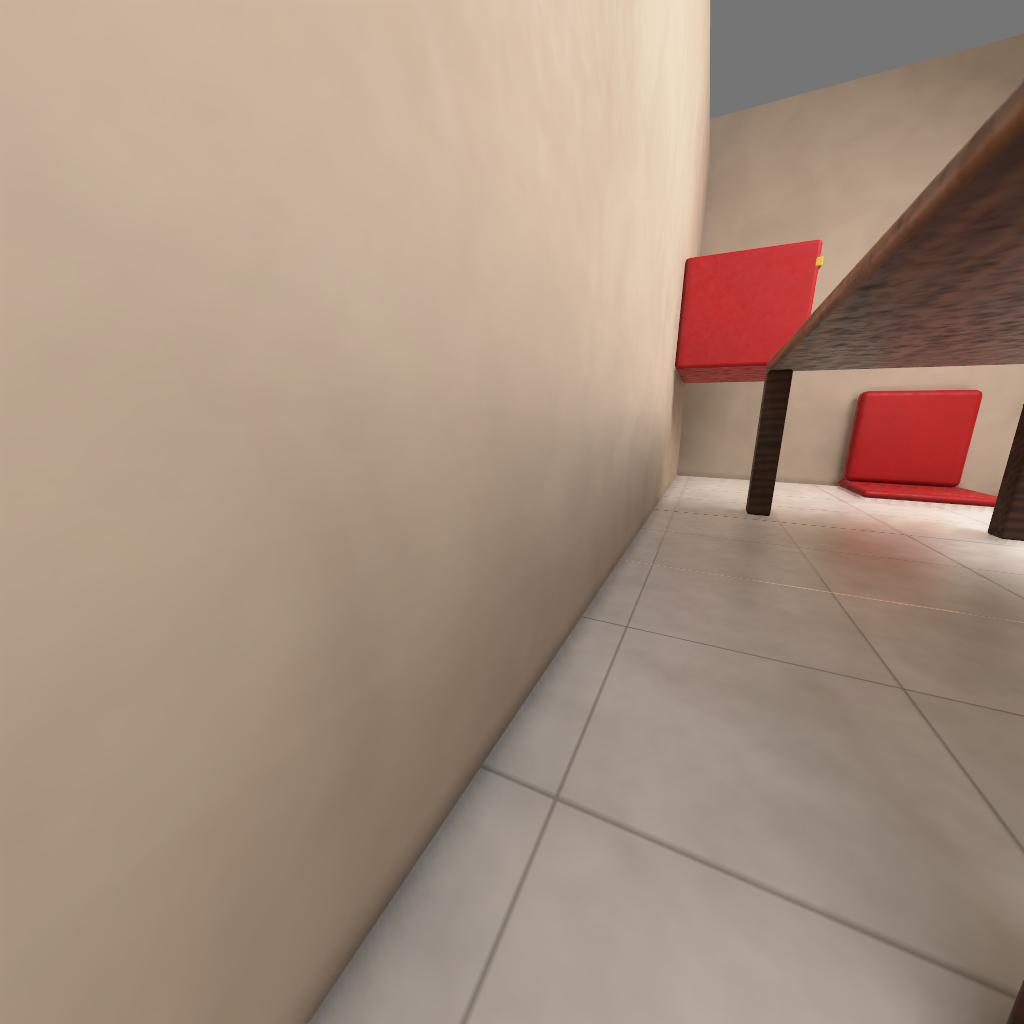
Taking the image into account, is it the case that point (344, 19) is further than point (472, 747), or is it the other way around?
point (472, 747)

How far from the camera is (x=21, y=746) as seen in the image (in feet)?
0.47

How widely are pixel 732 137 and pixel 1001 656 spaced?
3.85 m

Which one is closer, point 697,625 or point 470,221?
point 470,221

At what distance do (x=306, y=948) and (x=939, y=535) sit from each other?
94.11 inches

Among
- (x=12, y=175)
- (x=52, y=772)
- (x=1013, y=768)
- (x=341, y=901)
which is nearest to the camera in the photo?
(x=12, y=175)

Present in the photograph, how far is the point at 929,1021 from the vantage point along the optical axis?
0.960ft

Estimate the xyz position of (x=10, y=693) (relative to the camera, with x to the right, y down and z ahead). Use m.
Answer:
(-0.176, 0.064, 0.141)

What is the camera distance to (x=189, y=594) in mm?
188

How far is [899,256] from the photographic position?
633mm

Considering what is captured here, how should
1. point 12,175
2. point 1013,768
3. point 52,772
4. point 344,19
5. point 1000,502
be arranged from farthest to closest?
point 1000,502, point 1013,768, point 344,19, point 52,772, point 12,175

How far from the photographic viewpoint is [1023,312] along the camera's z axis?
35.88 inches

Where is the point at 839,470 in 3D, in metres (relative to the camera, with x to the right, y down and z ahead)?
(2.518, -0.319, 3.084)

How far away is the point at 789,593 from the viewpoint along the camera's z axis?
1.05m

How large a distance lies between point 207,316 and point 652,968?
1.750ft

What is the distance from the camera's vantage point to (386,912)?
0.35m

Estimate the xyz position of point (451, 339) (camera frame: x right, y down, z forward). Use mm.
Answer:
(-53, -150, 350)

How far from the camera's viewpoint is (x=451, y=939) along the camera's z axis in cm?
33.4

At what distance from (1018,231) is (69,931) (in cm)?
110.0

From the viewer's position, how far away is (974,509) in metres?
2.26

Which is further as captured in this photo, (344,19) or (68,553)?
(344,19)

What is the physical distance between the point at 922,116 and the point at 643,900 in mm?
4411

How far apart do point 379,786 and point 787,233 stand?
13.406 feet
